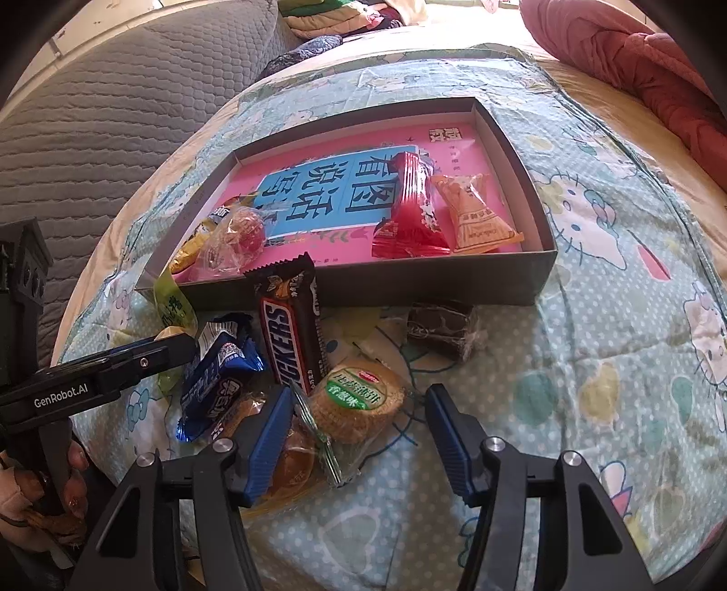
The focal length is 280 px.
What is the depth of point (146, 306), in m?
0.212
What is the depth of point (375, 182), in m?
0.201
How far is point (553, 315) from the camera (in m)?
0.116
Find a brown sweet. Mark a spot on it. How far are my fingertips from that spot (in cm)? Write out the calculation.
Where the fingertips would meet: pixel (362, 395), depth ≈ 12.9 cm
Brown sweet: pixel (359, 397), depth ≈ 10.2 cm
Ahead = object depth - fingertip depth = 10.2 - 12.9 = -2.7 cm
Right of the fingertips ≈ -0.1 cm
Down from the fingertips ≈ -0.7 cm
Distance = √(ahead² + right² + down²) = √((-2.7)² + (-0.1)² + (-0.7)²) = 2.8 cm
